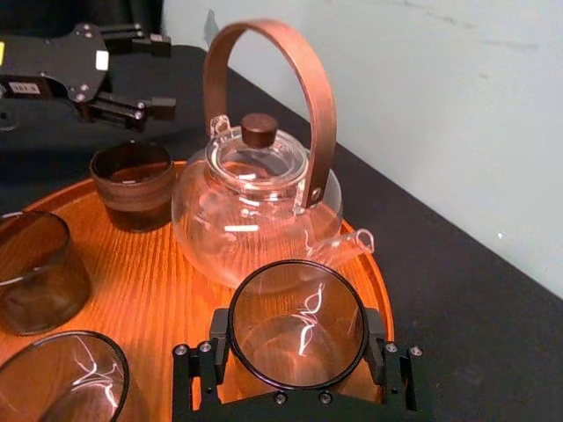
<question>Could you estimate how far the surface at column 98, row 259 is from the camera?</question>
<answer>It's roughly 11.5 inches from the lens.</answer>
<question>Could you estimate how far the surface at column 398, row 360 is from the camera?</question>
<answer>It's roughly 6.0 inches from the lens.</answer>
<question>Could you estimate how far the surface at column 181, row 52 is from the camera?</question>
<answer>It's roughly 28.6 inches from the lens.</answer>
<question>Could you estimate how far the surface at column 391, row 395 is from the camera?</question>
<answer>It's roughly 5.6 inches from the lens.</answer>
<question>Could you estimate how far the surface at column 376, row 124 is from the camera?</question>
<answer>It's roughly 16.7 inches from the lens.</answer>
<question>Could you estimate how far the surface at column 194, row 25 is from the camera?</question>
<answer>It's roughly 29.8 inches from the lens.</answer>
